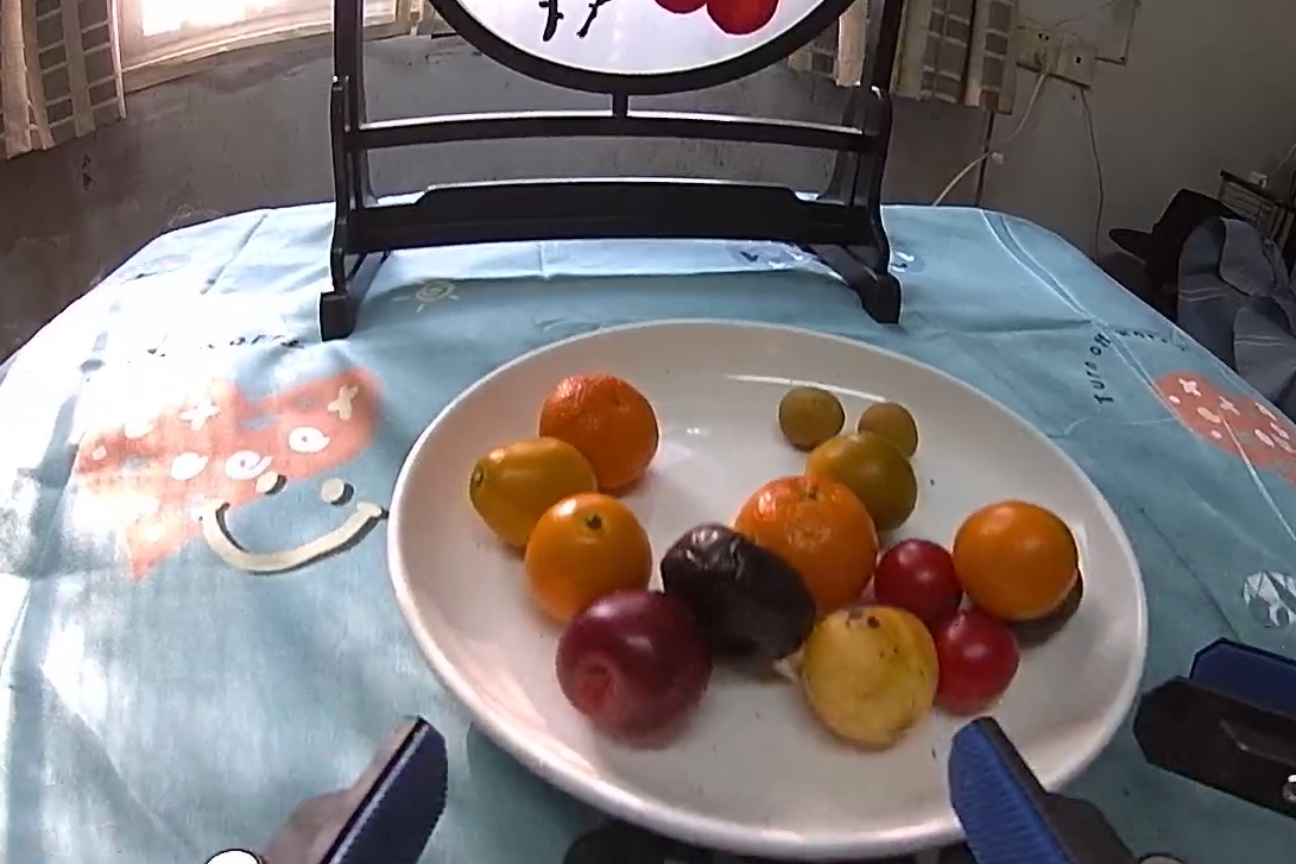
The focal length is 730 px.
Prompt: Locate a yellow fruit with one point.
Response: 868,674

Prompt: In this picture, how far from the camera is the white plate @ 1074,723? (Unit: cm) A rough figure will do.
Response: 19 cm.

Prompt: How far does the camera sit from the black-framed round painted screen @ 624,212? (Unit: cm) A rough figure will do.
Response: 44 cm.

